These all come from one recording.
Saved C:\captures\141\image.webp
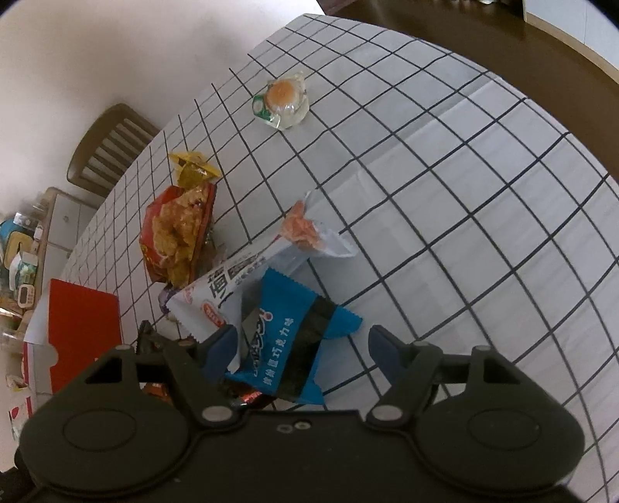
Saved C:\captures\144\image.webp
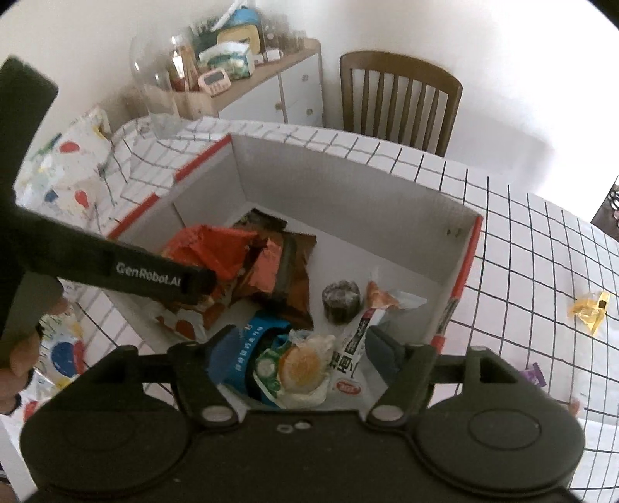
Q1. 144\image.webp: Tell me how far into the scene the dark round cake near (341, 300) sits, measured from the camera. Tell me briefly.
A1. Around 242 millimeters.

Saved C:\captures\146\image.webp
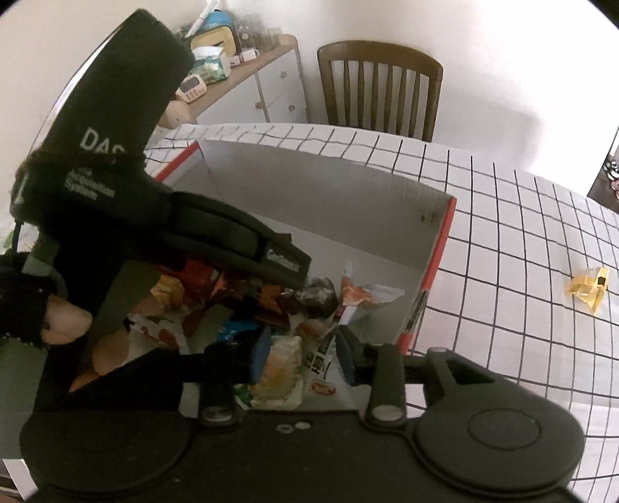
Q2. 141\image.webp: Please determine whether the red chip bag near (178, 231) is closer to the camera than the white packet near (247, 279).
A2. No.

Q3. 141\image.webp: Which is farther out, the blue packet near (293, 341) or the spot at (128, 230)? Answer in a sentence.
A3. The spot at (128, 230) is further.

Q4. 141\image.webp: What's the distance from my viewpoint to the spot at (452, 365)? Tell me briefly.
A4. Depth: 76 millimeters.

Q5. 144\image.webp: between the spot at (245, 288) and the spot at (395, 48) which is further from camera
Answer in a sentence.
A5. The spot at (395, 48), it's more distant.

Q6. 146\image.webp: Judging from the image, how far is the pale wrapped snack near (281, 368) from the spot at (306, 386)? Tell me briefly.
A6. Estimated: 23 millimeters.

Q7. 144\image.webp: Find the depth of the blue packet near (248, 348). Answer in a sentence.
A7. The depth is 214 millimeters.

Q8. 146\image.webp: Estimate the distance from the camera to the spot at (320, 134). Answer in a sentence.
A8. I'd estimate 430 millimeters.

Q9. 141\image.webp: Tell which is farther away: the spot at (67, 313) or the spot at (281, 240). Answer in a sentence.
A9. The farther one is the spot at (67, 313).

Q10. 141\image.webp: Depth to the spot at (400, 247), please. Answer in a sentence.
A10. It's roughly 182 millimeters from the lens.

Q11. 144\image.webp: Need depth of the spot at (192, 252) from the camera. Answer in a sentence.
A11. The camera is 213 millimeters from the spot at (192, 252).

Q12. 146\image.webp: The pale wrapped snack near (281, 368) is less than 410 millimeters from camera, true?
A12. Yes.

